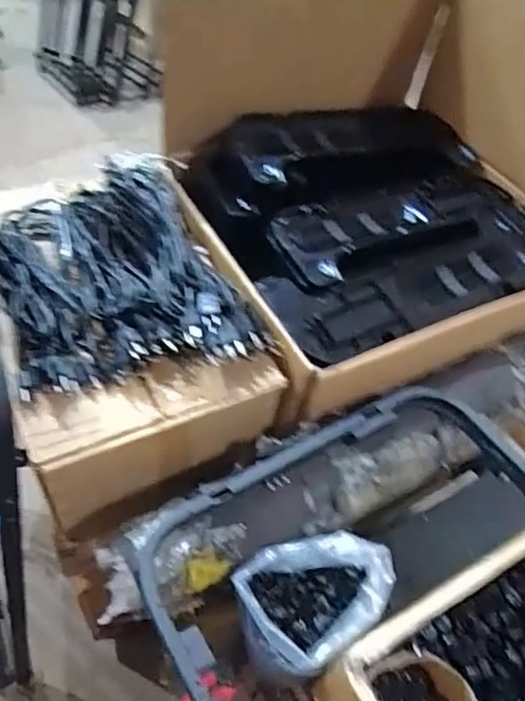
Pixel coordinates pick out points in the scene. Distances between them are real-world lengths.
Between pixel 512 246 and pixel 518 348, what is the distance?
17.1 centimetres

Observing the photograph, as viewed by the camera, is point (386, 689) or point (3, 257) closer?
point (386, 689)

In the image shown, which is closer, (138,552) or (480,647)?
(138,552)

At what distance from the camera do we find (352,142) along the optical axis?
0.99 m

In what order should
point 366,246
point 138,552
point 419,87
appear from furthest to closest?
point 419,87, point 366,246, point 138,552

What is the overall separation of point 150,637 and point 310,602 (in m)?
0.77

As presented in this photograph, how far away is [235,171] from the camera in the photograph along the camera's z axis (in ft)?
3.10

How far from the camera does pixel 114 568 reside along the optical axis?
641mm

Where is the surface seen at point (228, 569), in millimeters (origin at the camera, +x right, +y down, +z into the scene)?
(-43, 270, 684)

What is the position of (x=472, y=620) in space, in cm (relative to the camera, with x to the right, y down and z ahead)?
(28.3, 36.6, 78.5)

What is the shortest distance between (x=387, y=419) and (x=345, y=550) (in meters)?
0.18

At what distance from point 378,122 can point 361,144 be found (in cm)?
6.8

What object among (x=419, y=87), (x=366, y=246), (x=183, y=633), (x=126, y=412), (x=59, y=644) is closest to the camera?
(x=183, y=633)

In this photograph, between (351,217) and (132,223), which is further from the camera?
(351,217)

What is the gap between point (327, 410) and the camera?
31.51 inches

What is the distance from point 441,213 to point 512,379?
1.123 feet

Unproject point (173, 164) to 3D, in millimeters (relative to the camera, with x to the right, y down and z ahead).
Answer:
(-161, -336, 998)

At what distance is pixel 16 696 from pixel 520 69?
1.71 meters

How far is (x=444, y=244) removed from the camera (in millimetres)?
916

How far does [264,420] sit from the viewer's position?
0.79 meters

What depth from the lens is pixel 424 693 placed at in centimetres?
71.7

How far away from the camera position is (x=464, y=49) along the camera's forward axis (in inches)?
44.10

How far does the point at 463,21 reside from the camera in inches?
41.88
